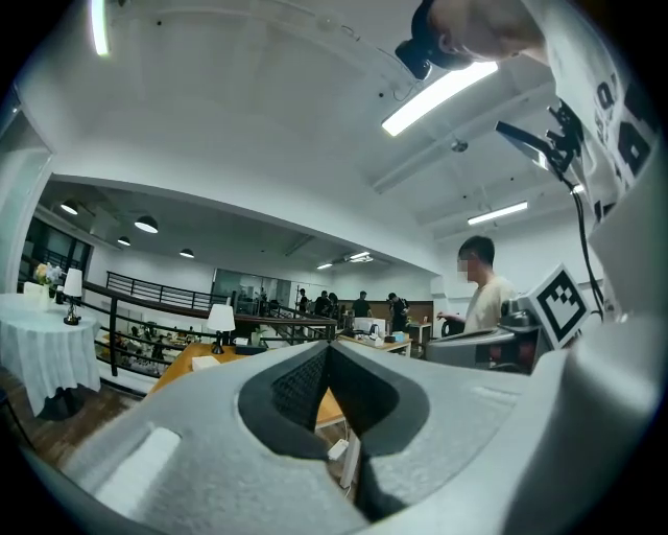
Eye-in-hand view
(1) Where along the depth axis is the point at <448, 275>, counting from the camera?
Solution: Roughly 399.1 centimetres from the viewpoint.
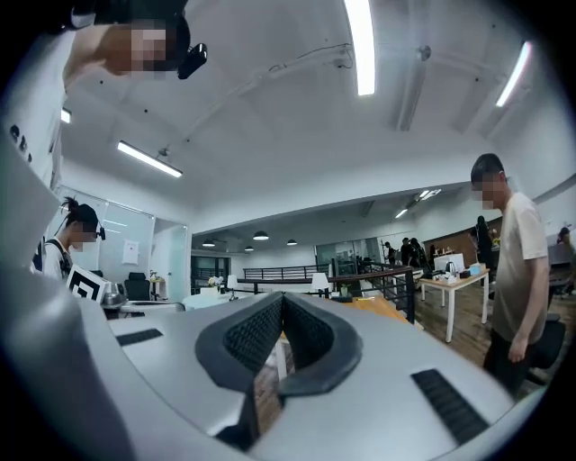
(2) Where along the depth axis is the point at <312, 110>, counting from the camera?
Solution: Roughly 200.2 centimetres from the viewpoint.
